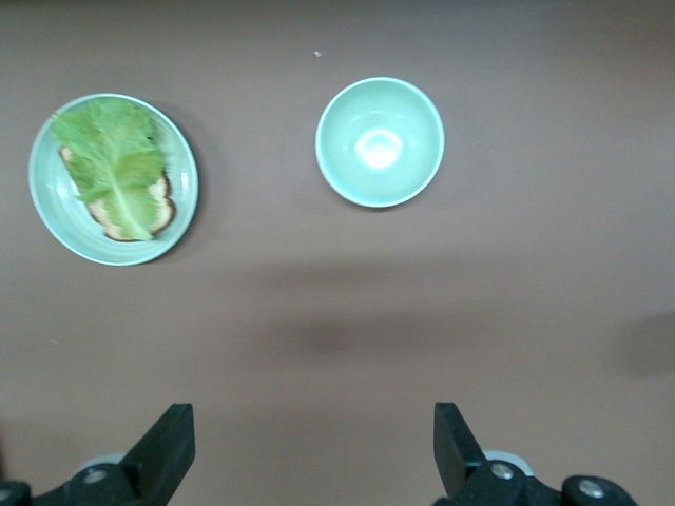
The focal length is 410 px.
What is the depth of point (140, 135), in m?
0.458
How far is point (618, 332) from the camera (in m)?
0.502
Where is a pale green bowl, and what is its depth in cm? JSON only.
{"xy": [381, 137], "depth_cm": 47.2}
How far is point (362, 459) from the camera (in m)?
0.537
